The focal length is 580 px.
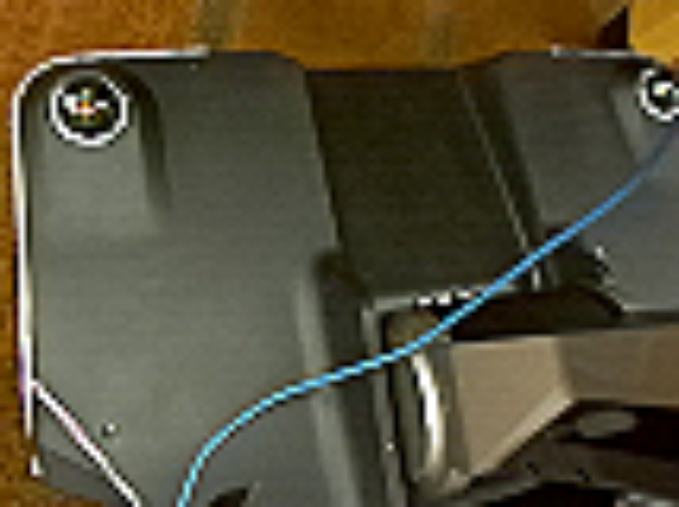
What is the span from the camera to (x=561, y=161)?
538 mm

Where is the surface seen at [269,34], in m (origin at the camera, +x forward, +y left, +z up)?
(0.800, 0.096, 0.302)

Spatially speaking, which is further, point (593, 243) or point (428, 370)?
point (593, 243)

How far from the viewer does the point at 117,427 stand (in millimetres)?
371

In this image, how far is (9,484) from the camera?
0.618 meters

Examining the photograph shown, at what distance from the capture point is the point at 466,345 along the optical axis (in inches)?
14.15

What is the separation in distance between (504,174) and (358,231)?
161 millimetres

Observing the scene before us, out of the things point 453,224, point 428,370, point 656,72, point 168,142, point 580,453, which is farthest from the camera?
point 656,72

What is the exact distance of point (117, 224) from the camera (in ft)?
1.331

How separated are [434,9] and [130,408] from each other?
0.753m

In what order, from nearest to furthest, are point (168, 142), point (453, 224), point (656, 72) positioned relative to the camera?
point (168, 142), point (453, 224), point (656, 72)

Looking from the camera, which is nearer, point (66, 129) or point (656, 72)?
point (66, 129)

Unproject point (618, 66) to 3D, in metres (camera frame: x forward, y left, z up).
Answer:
(0.586, -0.281, 0.189)

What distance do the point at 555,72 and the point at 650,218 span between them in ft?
0.547

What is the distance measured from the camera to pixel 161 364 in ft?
1.266

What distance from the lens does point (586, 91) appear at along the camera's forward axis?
56.7cm

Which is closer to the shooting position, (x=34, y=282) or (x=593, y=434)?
(x=593, y=434)

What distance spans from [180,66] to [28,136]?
0.405 ft

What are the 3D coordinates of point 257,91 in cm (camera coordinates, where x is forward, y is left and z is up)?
(46.1, 6.6, 12.9)

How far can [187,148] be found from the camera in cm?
43.4

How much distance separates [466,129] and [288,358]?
0.932 feet

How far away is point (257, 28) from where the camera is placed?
2.614ft

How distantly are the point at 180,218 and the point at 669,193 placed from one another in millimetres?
461
